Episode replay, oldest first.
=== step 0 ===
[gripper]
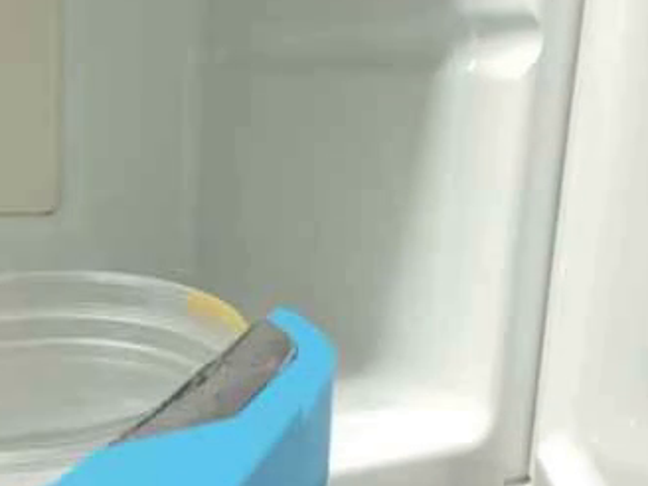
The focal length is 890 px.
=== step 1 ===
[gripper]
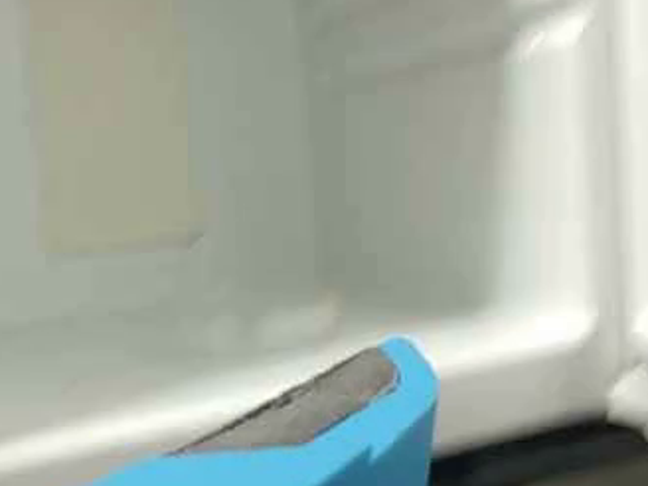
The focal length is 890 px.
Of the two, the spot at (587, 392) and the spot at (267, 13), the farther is the spot at (267, 13).
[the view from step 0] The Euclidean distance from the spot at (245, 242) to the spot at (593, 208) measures 21.4 cm.
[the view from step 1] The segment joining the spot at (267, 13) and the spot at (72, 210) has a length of 18.1 cm.
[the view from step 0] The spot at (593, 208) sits 30.0 cm from the camera.
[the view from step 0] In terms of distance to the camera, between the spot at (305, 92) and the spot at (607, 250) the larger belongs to the spot at (305, 92).
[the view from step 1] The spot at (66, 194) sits 53.8 cm from the camera.
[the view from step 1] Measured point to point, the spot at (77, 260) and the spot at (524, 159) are 27.9 cm apart.
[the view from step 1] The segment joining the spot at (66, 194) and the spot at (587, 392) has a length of 32.3 cm.
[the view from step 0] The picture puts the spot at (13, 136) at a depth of 45.1 cm.
